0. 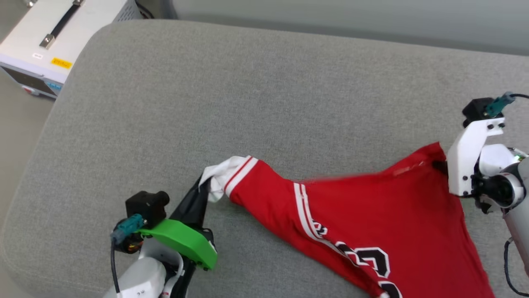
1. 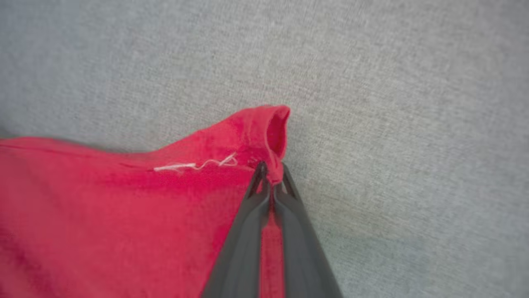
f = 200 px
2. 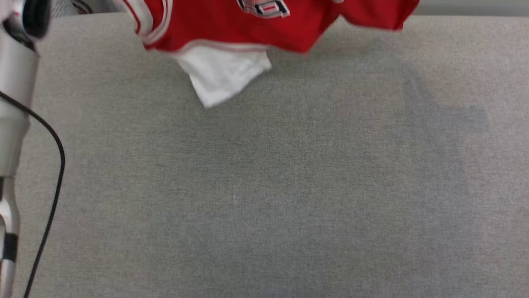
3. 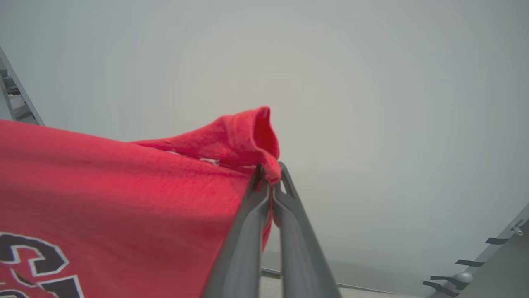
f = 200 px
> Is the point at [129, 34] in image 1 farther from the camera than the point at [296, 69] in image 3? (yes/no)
No
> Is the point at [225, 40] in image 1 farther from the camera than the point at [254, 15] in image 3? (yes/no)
No
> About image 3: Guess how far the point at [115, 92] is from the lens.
41.1 cm
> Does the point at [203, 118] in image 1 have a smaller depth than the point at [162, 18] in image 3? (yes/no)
Yes
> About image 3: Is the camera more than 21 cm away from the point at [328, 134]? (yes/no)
Yes
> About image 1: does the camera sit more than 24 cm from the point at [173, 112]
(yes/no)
No
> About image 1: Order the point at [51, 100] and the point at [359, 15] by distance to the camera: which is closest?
The point at [359, 15]
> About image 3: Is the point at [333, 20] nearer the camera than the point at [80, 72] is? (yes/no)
Yes
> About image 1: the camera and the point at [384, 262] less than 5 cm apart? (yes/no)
No
